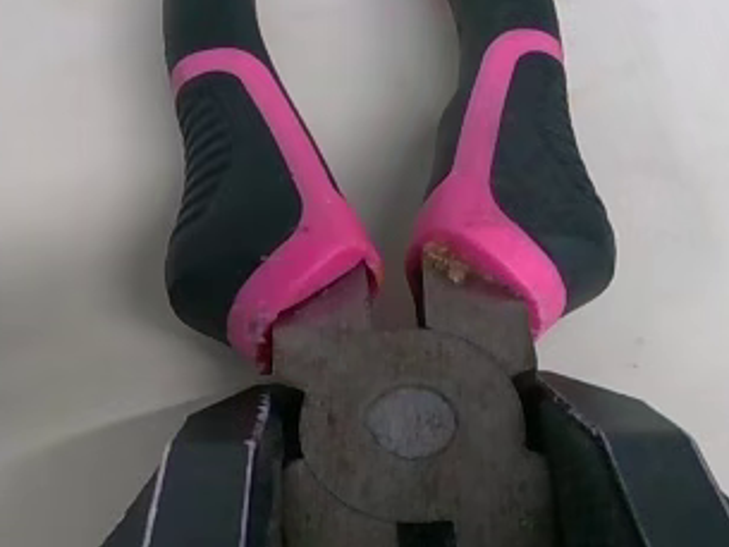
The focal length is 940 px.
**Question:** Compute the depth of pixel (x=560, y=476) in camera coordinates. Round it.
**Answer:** roughly 0.08 m

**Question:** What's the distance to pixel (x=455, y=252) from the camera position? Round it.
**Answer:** roughly 0.10 m

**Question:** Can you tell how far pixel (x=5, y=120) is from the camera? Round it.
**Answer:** roughly 0.13 m

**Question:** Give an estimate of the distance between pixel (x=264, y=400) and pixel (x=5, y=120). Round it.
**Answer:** roughly 0.07 m

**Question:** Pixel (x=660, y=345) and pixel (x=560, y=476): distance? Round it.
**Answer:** roughly 0.05 m

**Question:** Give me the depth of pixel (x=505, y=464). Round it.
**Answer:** roughly 0.08 m

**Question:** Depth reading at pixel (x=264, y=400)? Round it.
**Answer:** roughly 0.09 m

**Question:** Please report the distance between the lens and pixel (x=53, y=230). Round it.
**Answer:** roughly 0.12 m

